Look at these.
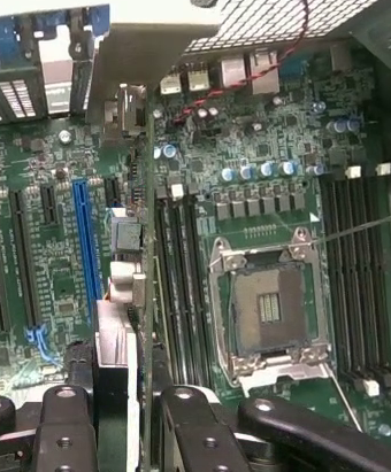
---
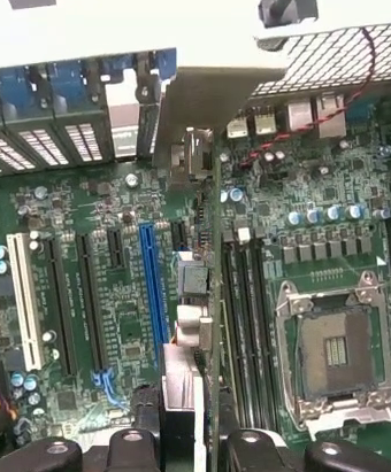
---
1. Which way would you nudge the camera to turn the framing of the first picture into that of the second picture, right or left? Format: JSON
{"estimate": "left"}
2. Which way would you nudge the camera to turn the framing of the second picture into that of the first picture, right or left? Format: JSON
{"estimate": "right"}
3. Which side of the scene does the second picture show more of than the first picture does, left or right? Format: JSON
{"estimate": "left"}
